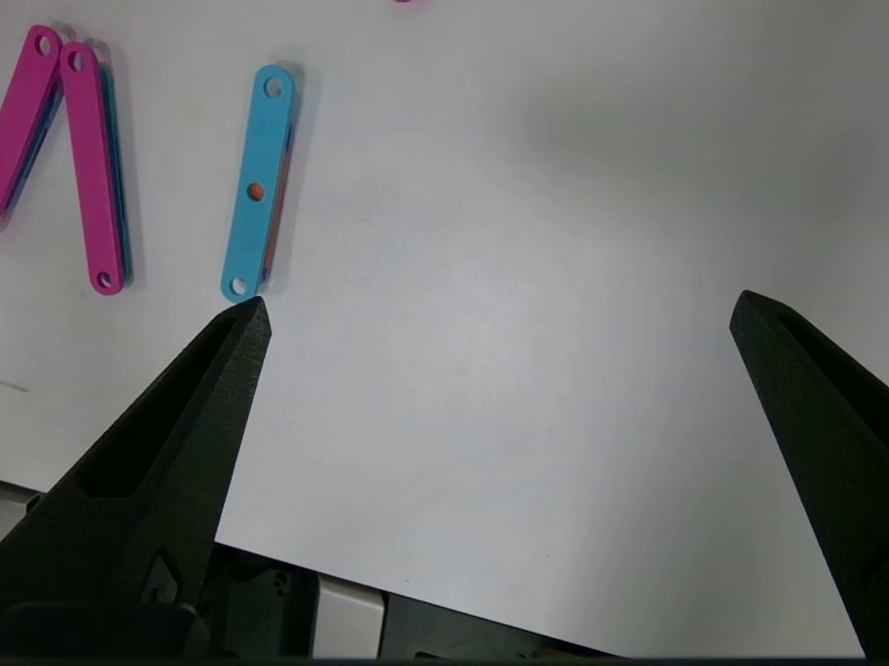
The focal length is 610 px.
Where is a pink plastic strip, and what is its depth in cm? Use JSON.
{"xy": [77, 61], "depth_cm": 30.7}
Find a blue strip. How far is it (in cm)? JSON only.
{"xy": [270, 114], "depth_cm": 28.8}
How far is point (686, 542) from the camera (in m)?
0.316
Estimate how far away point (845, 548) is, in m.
0.095
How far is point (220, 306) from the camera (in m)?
0.337
